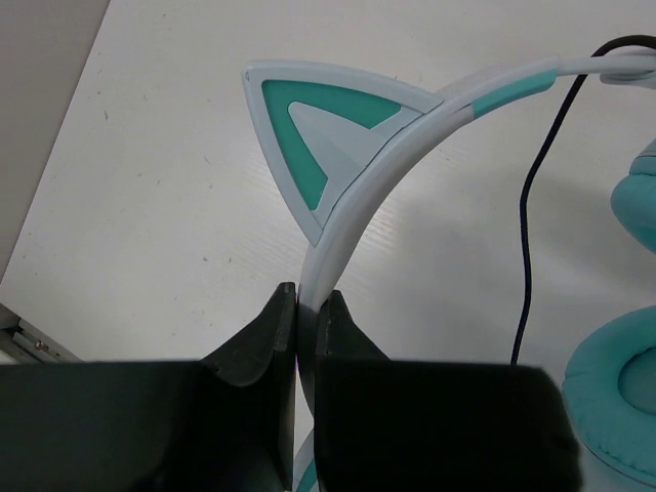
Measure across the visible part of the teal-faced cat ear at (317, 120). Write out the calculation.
True size ≈ 4.0 cm
Edge pixels: (252, 63), (367, 164)
Size in pixels = sqrt((367 - 252)^2 + (164 - 63)^2) = 153 px
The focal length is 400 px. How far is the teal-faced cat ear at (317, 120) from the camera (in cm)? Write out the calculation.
Distance = focal length * true size / size in pixels = 400 * 4.0 / 153 = 10.5 cm
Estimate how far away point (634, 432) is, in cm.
15.2
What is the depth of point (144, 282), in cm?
39.7
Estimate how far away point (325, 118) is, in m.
0.11
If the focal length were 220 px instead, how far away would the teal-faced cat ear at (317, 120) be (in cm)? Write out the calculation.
Distance = focal length * true size / size in pixels = 220 * 4.0 / 153 = 5.8 cm
